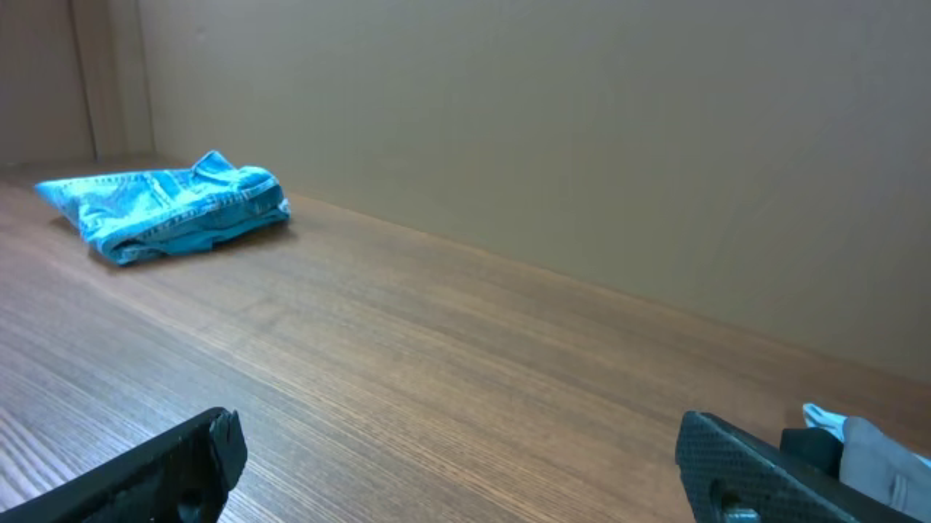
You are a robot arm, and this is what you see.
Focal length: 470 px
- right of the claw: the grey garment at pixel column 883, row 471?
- Yes.
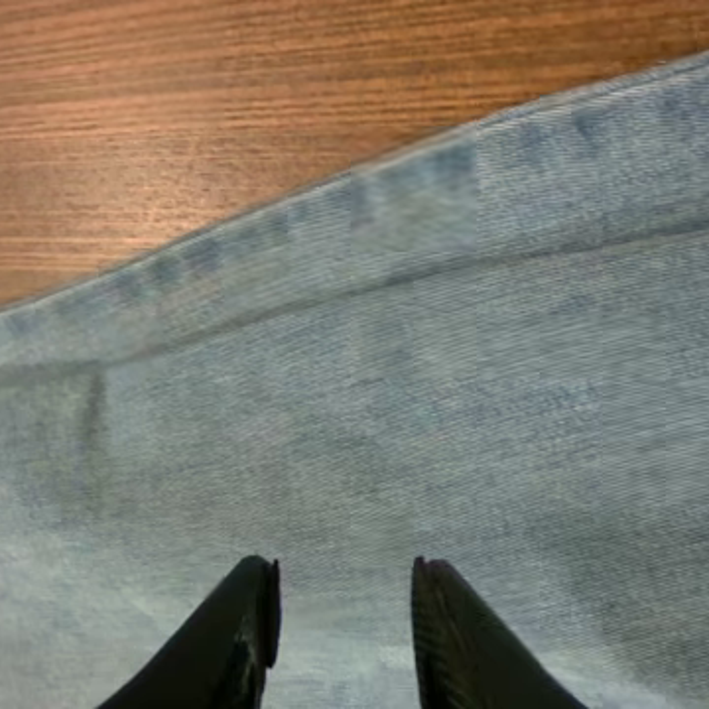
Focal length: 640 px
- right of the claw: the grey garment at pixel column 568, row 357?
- Yes.
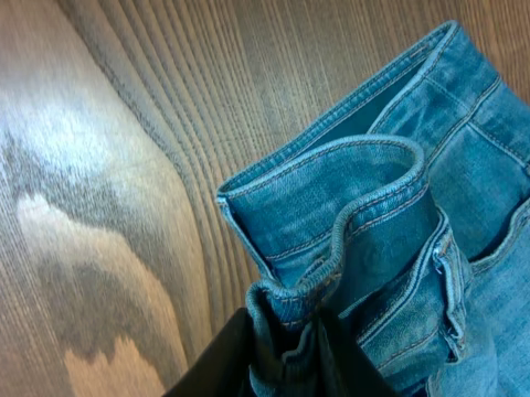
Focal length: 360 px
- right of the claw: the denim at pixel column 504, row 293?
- Yes.
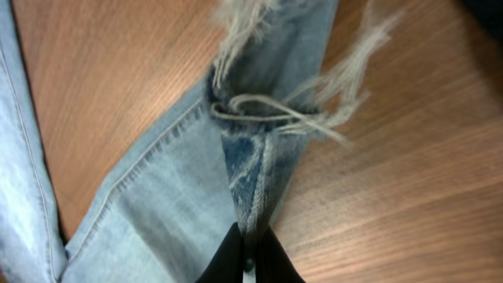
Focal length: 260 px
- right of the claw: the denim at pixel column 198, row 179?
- No.
